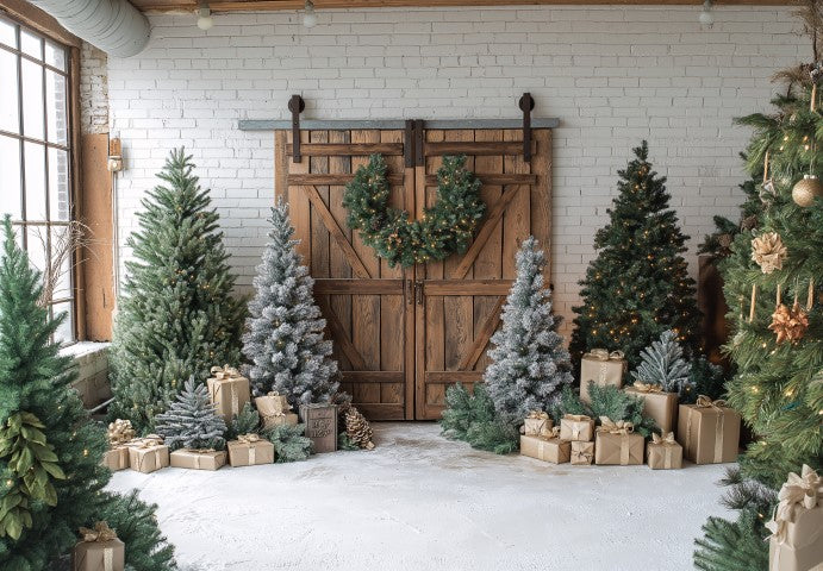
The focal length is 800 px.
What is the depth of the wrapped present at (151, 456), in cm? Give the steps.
Edge pixels: (128, 454), (169, 454)
Real size ≈ 27.6 cm
Size in the image = 169 - 128 = 41 px
Depth = focal length · real size / size in the image = 800 · 27.6 / 41 = 538.5 cm
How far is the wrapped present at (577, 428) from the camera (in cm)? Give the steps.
Edge pixels: (559, 429), (594, 429)
Real size ≈ 24.3 cm
Size in the image = 594 - 559 = 35 px
Depth = focal length · real size / size in the image = 800 · 24.3 / 35 = 555.4 cm
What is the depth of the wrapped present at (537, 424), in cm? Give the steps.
Edge pixels: (522, 427), (552, 427)
Real size ≈ 22.2 cm
Size in the image = 552 - 522 = 30 px
Depth = focal length · real size / size in the image = 800 · 22.2 / 30 = 592.0 cm
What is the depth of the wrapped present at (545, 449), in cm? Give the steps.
Edge pixels: (520, 447), (570, 452)
Real size ≈ 35.8 cm
Size in the image = √((570 - 520)² + (452 - 447)²) = 50 px
Depth = focal length · real size / size in the image = 800 · 35.8 / 50 = 572.8 cm
